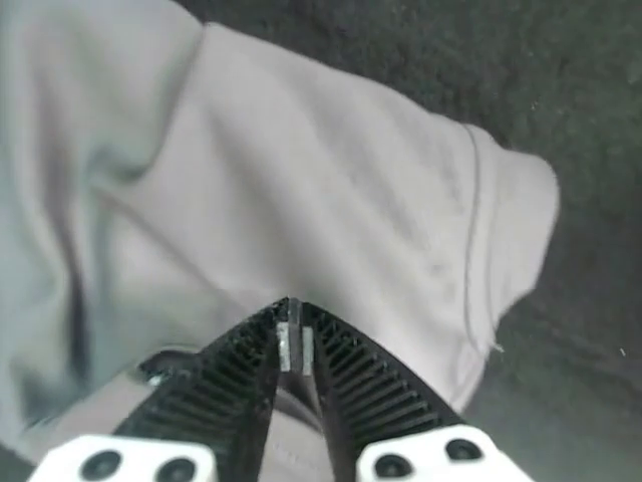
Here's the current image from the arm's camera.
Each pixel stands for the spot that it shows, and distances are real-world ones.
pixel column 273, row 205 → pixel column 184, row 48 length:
50 millimetres.
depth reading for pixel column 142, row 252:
144 millimetres.
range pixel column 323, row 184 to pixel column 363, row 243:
23 millimetres.
